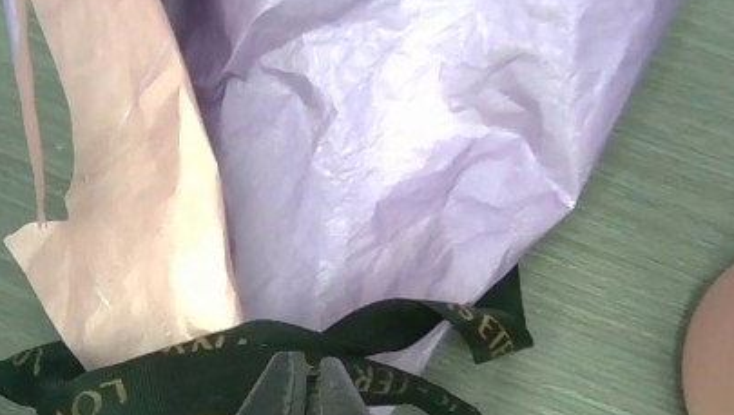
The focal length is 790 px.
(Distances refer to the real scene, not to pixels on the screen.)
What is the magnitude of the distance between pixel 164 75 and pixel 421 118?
0.428 feet

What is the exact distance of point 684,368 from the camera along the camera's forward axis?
320 millimetres

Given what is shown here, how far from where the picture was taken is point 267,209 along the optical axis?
33.3 centimetres

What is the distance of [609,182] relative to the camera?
0.361 metres

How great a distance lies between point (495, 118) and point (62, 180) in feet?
0.651

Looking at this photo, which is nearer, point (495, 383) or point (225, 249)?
point (225, 249)

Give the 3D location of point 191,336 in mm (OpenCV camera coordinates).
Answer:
(-56, 41, 243)

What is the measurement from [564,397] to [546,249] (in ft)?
0.214

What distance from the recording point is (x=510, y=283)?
33.5 centimetres

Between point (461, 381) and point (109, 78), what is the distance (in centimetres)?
19.0

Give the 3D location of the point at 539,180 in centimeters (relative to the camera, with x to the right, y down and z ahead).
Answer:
(7.0, -1.0, 33.0)

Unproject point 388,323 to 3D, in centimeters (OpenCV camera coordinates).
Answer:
(0.7, 4.2, 27.8)

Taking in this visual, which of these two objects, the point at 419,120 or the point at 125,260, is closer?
the point at 125,260

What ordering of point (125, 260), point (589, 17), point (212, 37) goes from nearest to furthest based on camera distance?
point (125, 260) < point (589, 17) < point (212, 37)

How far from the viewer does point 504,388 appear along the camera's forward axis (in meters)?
0.333

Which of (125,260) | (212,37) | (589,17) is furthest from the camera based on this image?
(212,37)

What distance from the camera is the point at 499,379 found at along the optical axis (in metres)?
0.334

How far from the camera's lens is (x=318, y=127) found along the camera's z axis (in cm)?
34.0

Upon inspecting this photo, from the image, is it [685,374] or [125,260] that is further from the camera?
[685,374]

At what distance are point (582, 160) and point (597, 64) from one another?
1.50 inches

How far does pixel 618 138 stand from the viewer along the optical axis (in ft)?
1.204

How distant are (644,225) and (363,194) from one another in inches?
4.96

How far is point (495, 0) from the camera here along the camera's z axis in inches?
12.74
